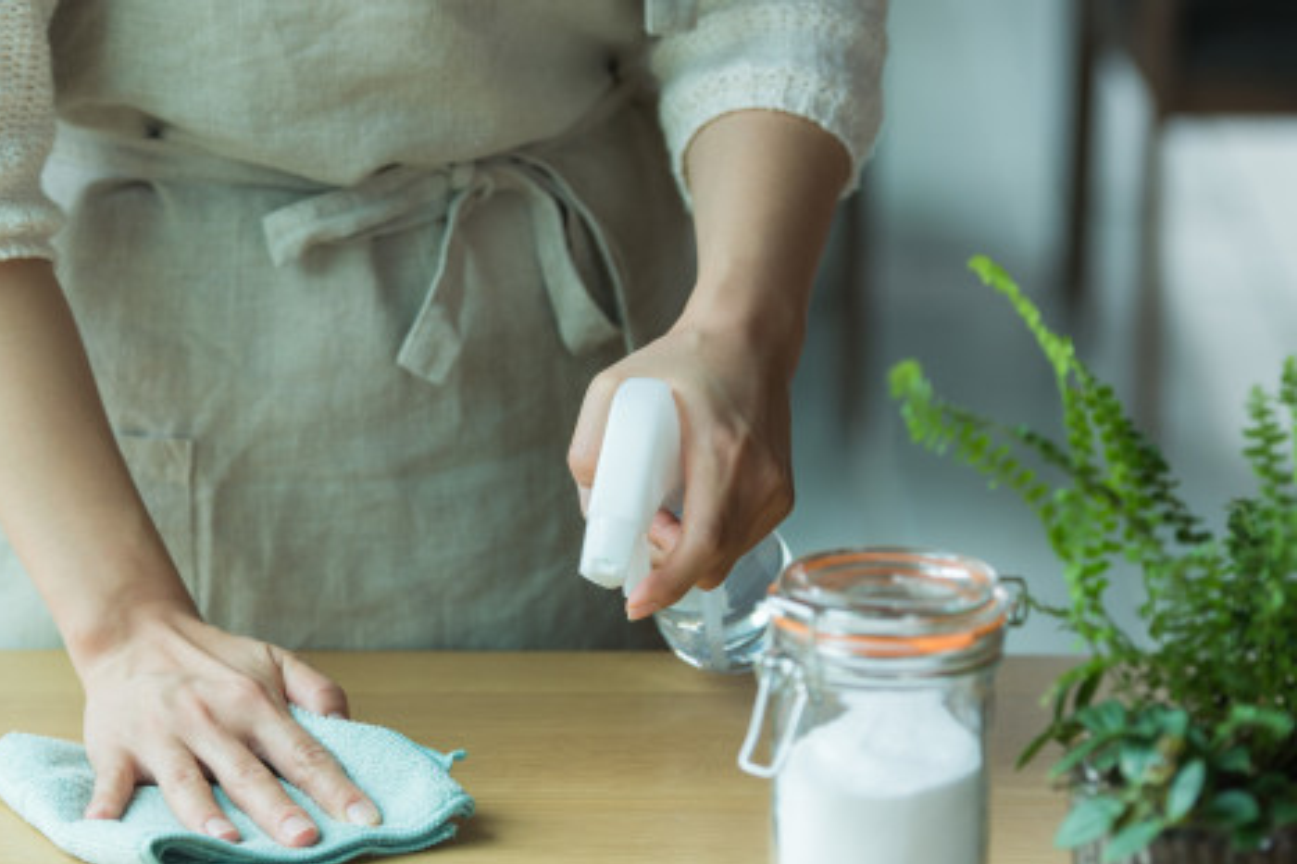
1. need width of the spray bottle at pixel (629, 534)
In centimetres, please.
7.6 centimetres
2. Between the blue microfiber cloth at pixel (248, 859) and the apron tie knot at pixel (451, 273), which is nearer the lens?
the blue microfiber cloth
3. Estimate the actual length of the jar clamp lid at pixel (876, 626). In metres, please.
0.095 metres
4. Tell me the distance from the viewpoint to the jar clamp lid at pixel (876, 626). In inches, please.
46.5 inches
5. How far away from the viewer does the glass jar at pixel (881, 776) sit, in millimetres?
1191 millimetres
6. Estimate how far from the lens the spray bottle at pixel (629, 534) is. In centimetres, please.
131.9 centimetres
